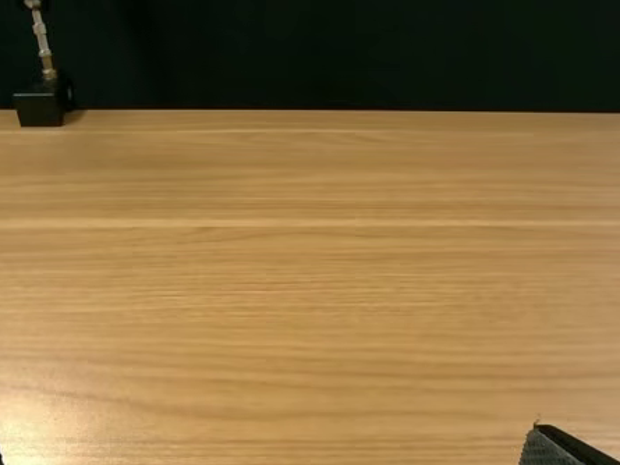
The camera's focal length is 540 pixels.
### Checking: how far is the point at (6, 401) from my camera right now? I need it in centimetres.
26.3 cm.

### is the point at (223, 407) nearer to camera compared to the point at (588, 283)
Yes.

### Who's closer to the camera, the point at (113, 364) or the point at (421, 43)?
The point at (113, 364).

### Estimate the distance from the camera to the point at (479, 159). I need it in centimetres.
53.0 cm.

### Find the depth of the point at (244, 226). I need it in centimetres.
41.3 cm.

